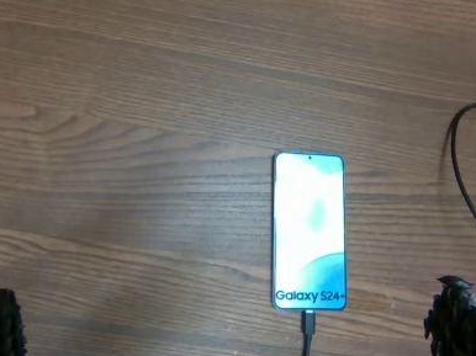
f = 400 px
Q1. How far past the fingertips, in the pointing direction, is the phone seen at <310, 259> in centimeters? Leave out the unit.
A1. 25

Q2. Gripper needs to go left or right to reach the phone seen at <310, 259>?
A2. right

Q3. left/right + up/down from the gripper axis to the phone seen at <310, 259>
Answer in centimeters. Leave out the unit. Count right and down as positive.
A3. [10, 18]

